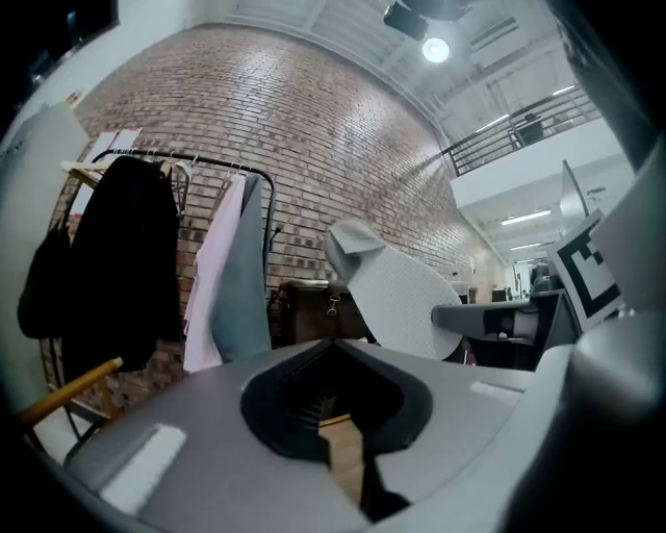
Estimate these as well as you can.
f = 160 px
**What's the 3D distance the point at <194, 343> to the point at <455, 196> in cm?**
356.7 cm.

**Measure how far the point at <297, 159> and the point at <346, 137> are from each other. I need it in cm.**
61.5 cm.

**Roughly how far is the point at <365, 198> from the point at <359, 180> in the actual scene in cm?**
16.0 cm.

**How far is the point at <250, 327> from me, looking through this camera in cm?**
30.7 cm.

**Need depth of the point at <297, 159> from the camera. I need it in cm.**
91.9 cm.

